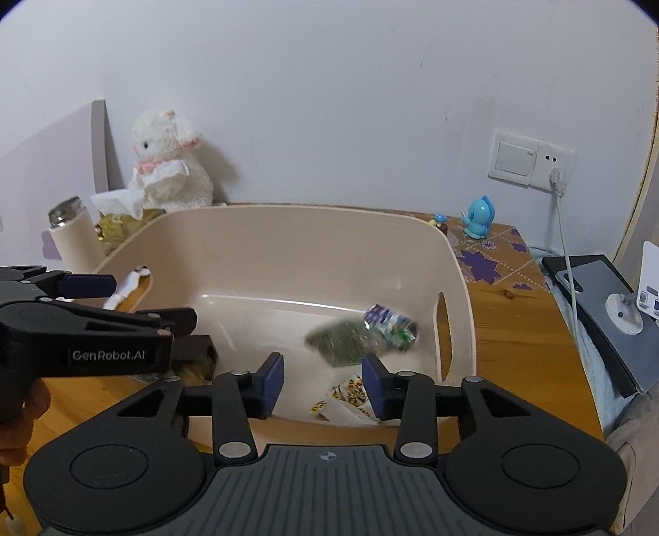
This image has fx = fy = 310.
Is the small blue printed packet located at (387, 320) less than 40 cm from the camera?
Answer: Yep
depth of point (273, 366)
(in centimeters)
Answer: Around 11.7 cm.
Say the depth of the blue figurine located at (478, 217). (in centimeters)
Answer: 44.5 cm, roughly.
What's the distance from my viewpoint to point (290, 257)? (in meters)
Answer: Somewhere near 0.319 m.
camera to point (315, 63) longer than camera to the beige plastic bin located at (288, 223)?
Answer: Yep
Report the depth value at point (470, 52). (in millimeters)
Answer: Somewhere near 340 mm.
